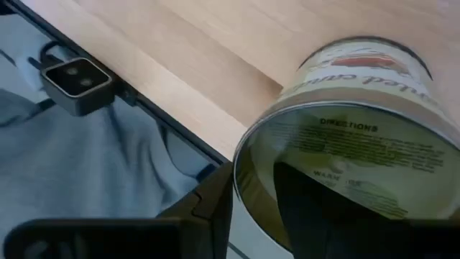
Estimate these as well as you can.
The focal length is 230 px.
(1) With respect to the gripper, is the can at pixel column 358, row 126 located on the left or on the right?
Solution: Right.
